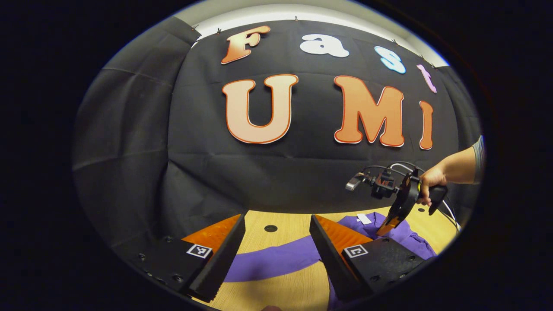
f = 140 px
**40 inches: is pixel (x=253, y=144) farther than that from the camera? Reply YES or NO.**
NO

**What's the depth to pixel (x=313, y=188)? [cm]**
59.1 centimetres

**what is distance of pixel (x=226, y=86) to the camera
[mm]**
521 millimetres

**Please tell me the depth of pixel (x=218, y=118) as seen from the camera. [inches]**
22.2 inches

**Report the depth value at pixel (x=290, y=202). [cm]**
61.9 centimetres

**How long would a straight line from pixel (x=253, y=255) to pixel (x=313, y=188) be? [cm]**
40.4 centimetres

